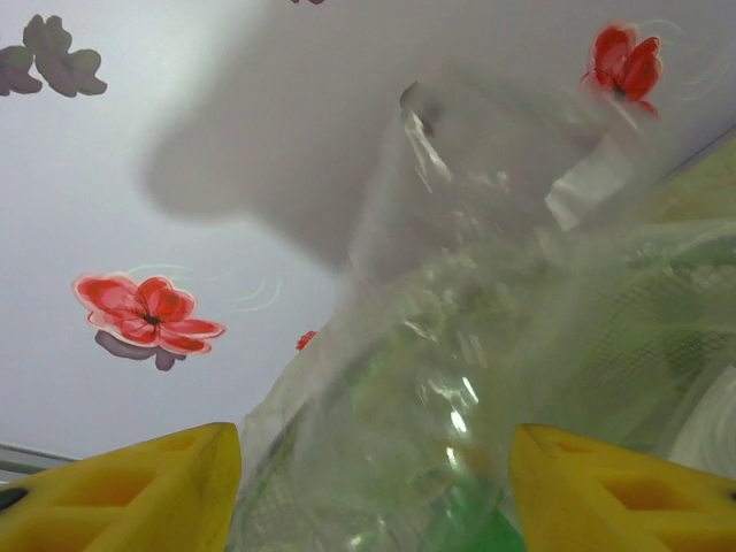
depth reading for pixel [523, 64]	32.5 centimeters
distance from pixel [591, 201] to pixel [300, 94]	29.7 centimeters
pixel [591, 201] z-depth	43.1 centimeters
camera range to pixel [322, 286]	39.9 centimeters
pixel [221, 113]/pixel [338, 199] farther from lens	pixel [338, 199]
